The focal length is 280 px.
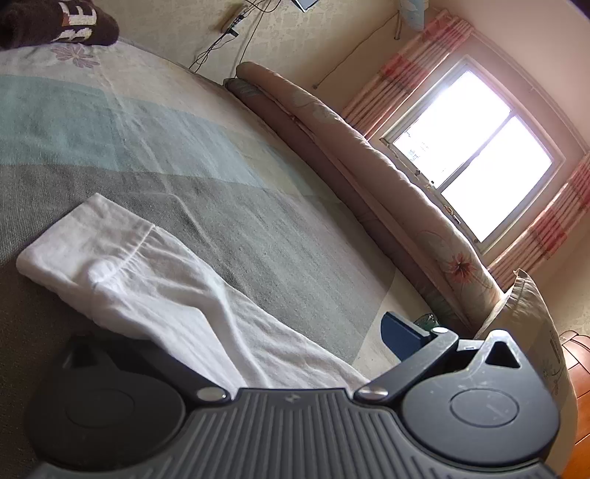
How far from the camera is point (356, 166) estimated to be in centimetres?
75.4

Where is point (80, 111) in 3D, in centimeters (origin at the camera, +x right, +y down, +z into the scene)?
(-21.0, -13.7, 18.7)

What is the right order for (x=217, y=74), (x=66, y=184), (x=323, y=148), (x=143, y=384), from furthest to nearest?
(x=217, y=74)
(x=323, y=148)
(x=66, y=184)
(x=143, y=384)

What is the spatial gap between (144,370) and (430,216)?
2.395 feet

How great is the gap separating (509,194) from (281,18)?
237.6 centimetres

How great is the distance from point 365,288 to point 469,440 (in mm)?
371

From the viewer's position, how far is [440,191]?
216.8 centimetres

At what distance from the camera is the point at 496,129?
6.081 ft

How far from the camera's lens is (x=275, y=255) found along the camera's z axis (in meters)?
0.275

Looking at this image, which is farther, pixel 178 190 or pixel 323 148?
pixel 323 148

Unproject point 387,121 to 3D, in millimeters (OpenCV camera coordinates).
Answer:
(868, -1167, 2202)

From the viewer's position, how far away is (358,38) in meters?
1.903

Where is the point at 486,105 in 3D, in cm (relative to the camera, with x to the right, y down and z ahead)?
(183.4, -136.1, 184.4)

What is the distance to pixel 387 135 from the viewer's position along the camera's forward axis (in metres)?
2.282

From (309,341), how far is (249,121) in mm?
653

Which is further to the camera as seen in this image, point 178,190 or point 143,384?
point 178,190

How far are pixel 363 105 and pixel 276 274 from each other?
2414 mm

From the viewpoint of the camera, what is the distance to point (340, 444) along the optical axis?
47 mm

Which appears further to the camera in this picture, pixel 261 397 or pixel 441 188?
pixel 441 188

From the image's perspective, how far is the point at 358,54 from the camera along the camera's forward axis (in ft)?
6.682

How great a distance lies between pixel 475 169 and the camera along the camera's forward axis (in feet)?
6.660

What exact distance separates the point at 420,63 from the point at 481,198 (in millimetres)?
1340

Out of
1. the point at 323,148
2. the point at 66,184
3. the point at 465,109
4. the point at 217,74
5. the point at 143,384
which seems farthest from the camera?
the point at 465,109
